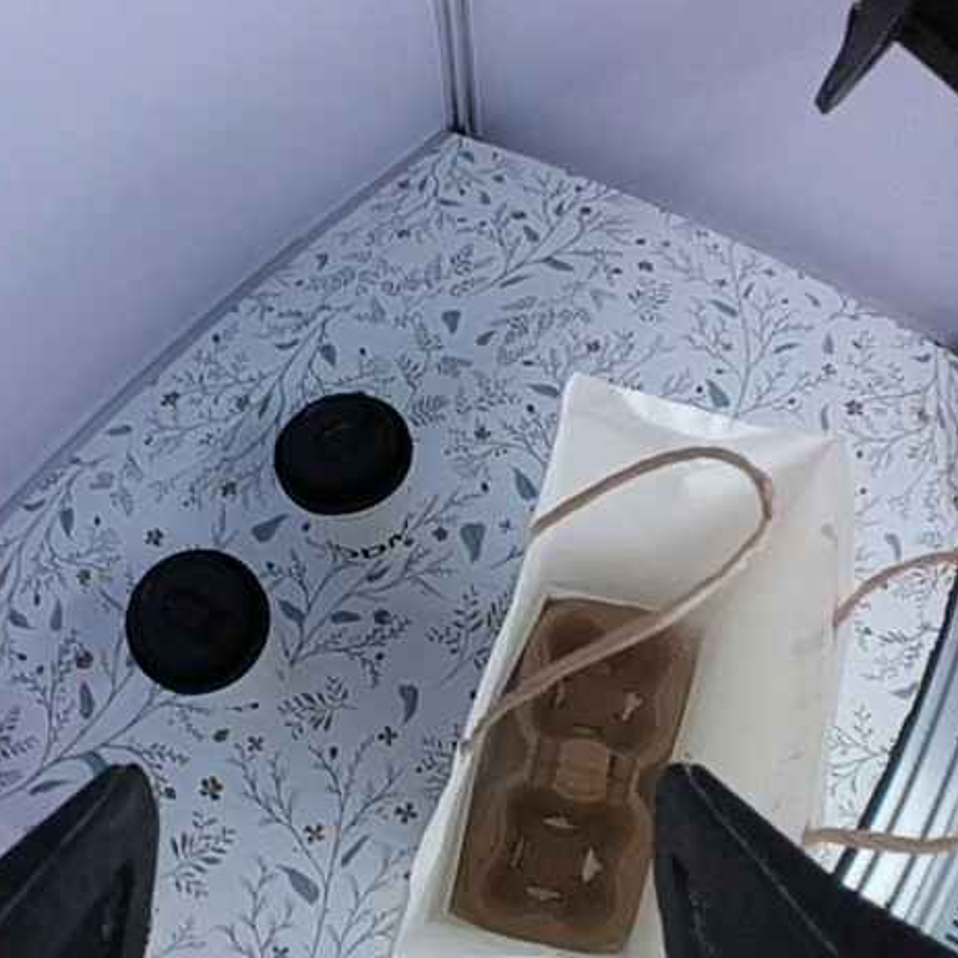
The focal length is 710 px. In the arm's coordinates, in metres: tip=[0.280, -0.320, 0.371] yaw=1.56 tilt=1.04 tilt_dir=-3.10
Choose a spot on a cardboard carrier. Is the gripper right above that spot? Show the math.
Cardboard carrier: pixel (574, 803)
Where the gripper would land: (457, 854)
Offset right in the image ≈ 0.070 m
Offset up in the image ≈ 0.028 m
Image right, in the arm's axes = (cos(yaw), sin(yaw)) = (cos(1.56), sin(1.56)) = (0.011, 1.000)
Image up, in the arm's axes = (-sin(yaw), cos(yaw)) = (-1.000, 0.011)
Move = offset right × image right + offset up × image up = 0.070 × (0.011, 1.000) + 0.028 × (-1.000, 0.011) = (-0.027, 0.070) m
Target = tip + move = (0.280, -0.320) + (-0.027, 0.070) = (0.253, -0.250) m
Distance to move = √((-0.027)² + 0.070²) = 0.075 m
Lined up (within 0.02 m)? 0.075 ≥ 0.02, so no
